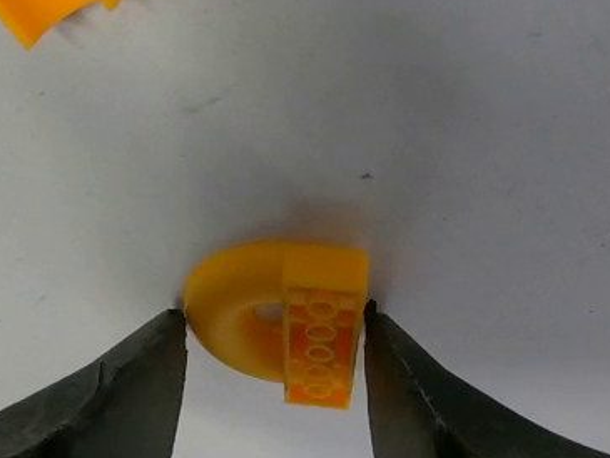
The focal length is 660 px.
Find the distance between the surface at [213, 331] and the camera. Answer in cm. Leave out the unit.

14.5

Find the distance between the surface at [171, 213] and the camera. Answer in cm. Leave out the unit.

12.6

Find the distance between the surface at [213, 134] and the camera. Answer in cm. Leave out the unit.

11.2

Find the distance between the surface at [273, 224] and the camera. Answer in cm. Leave out the unit.

12.7

